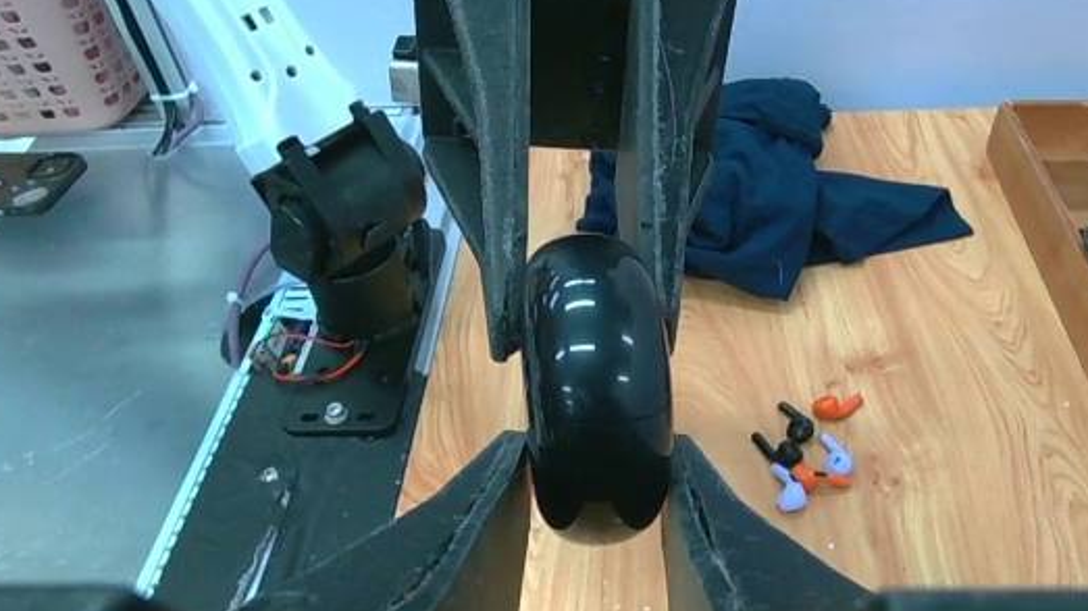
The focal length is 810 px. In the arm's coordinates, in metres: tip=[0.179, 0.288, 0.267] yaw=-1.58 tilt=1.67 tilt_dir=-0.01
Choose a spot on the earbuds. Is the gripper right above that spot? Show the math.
Earbuds: at (801, 431)
Where the gripper would land: (595, 452)
Gap right in the picture ≈ 0.103 m
Gap up in the picture ≈ 0.210 m
Picture right, in the arm's axes = (cos(yaw), sin(yaw)) = (cos(-1.58), sin(-1.58)) = (-0.009, -1.000)
Picture up, in the arm's axes = (-sin(yaw), cos(yaw)) = (1.000, -0.009)
Move = gap right × picture right + gap up × picture up = 0.103 × (-0.009, -1.000) + 0.210 × (1.000, -0.009) = (0.209, -0.105) m
Goal = tip + move = (0.179, 0.288) + (0.209, -0.105) = (0.388, 0.183) m
Distance to move = √(0.209² + (-0.105)²) = 0.234 m
Lined up (within 0.02 m)? 0.234 ≥ 0.02, so no
